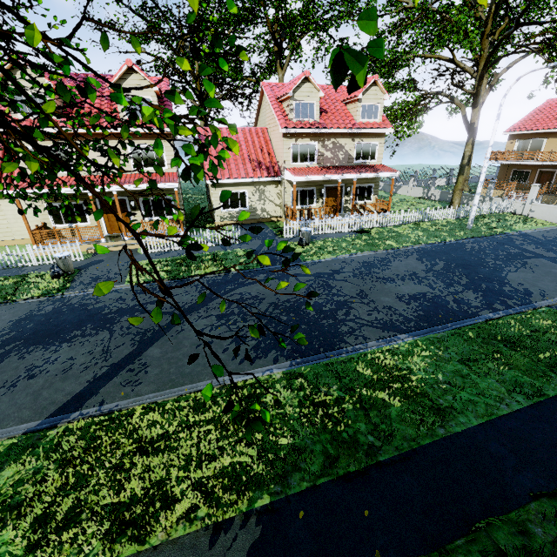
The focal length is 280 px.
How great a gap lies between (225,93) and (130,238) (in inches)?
1105

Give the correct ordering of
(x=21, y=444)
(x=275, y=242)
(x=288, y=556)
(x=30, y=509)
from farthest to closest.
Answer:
(x=275, y=242), (x=21, y=444), (x=30, y=509), (x=288, y=556)

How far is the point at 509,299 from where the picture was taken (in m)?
10.2

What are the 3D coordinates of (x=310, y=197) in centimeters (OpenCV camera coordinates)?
(238, -610, 2089)

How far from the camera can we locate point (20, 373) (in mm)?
7211

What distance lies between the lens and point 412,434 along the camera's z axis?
17.3ft

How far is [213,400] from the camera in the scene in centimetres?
627

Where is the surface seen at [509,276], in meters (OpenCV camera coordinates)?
(10.00, -0.09, 12.05)

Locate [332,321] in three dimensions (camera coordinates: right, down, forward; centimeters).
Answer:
(178, 141, 912)

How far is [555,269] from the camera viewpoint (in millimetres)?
12625

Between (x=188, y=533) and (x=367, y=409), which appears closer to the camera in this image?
(x=188, y=533)

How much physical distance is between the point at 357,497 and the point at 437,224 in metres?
20.1

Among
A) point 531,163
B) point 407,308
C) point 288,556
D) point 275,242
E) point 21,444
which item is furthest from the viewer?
point 531,163

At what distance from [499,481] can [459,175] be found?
25.1 meters

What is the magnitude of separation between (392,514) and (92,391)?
667 centimetres

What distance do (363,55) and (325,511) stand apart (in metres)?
5.39

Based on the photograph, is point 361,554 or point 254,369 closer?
point 361,554

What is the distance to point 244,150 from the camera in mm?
20172

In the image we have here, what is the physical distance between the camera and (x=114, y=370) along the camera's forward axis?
7.26 m

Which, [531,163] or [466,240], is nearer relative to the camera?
[466,240]

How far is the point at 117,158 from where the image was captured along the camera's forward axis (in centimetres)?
179

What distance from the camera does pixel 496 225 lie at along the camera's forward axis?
19.5m

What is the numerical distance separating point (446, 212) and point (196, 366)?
23519mm
